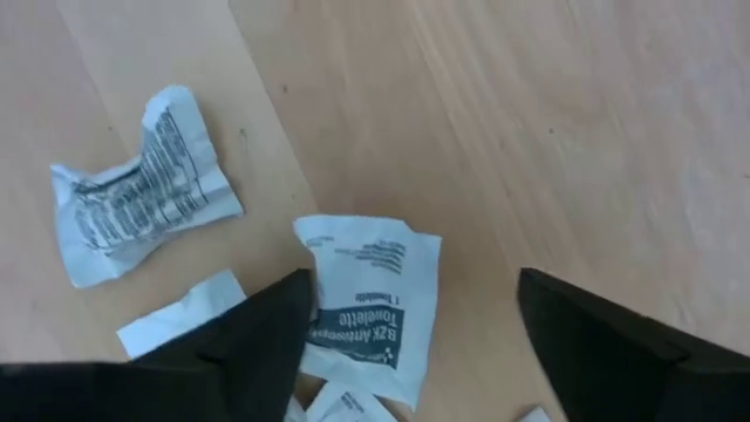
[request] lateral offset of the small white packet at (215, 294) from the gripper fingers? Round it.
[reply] Best guess: 6cm left.
